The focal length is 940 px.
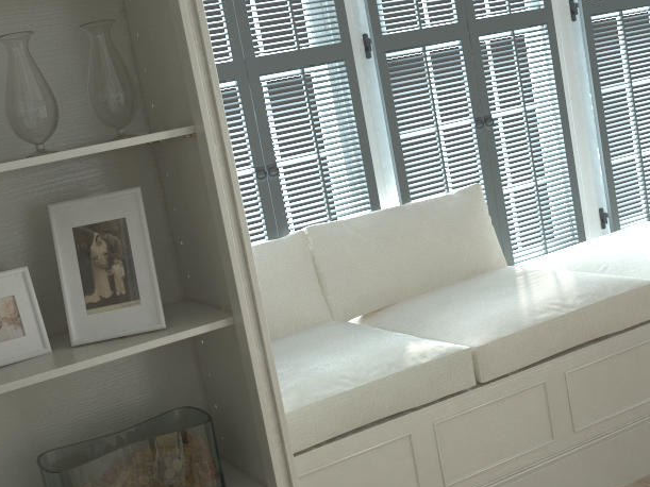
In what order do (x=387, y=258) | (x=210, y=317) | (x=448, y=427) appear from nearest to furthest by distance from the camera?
(x=210, y=317), (x=448, y=427), (x=387, y=258)

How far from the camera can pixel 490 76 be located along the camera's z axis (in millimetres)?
3722

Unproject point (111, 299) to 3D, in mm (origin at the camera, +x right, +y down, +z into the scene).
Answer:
(-453, 118, 1972)

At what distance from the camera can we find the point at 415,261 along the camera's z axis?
11.1 ft

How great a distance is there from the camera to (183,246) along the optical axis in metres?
2.20

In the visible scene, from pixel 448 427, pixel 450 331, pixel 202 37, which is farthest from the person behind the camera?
pixel 450 331

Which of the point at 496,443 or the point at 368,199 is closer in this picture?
the point at 496,443

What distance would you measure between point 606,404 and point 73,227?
73.5 inches

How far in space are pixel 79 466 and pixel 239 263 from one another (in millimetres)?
533

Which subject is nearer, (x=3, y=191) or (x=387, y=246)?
(x=3, y=191)

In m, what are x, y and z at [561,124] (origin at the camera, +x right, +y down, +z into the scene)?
(0.95, -0.48, 3.91)

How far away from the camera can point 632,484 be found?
122 inches

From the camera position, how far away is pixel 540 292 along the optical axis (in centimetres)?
312

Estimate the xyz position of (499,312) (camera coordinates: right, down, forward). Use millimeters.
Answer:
(543, 215, 2993)

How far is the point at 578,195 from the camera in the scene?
3967 millimetres

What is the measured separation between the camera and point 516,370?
2.89 m

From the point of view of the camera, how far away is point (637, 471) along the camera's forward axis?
3.13 meters

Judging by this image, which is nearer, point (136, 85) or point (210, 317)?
point (210, 317)

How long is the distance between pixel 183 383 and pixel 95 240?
48 centimetres

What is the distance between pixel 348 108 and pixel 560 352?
1.16m

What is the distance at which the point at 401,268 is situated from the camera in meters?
3.36

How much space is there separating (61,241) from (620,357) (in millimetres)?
1895

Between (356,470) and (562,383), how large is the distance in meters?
0.76
